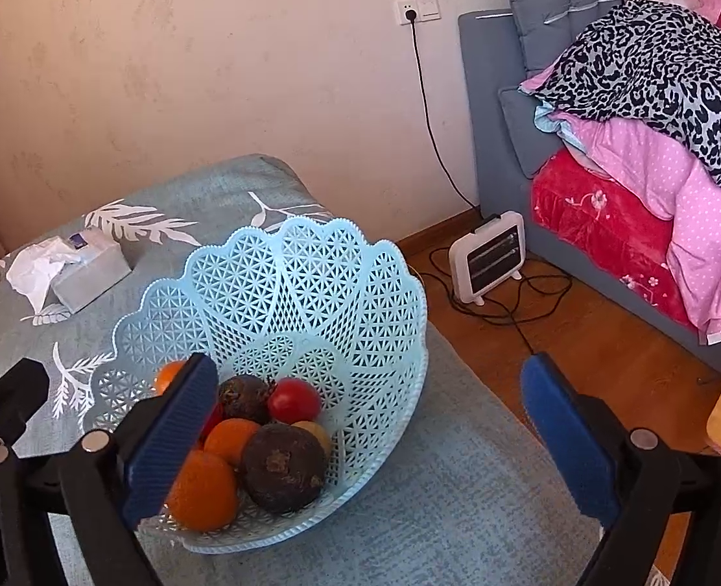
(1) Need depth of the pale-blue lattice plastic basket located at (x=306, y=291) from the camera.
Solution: 0.277 meters
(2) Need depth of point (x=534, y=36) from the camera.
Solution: 1.086 meters
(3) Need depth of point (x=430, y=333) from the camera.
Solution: 0.261 meters
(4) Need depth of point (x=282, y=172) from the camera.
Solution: 0.547 meters
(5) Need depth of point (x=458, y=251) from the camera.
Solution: 1.198 meters
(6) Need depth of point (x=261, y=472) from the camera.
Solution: 0.162 meters
